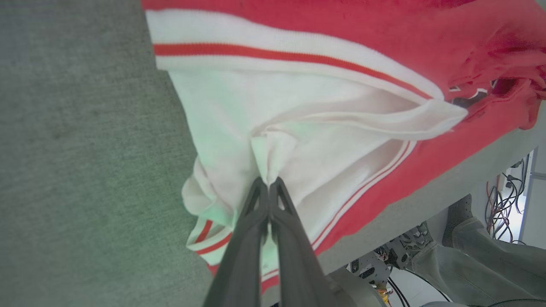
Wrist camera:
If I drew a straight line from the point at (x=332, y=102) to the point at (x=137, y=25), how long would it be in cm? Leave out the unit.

11.5

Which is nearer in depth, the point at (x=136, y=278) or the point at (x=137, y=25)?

point at (x=137, y=25)

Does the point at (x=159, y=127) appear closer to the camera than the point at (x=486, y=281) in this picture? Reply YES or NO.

YES

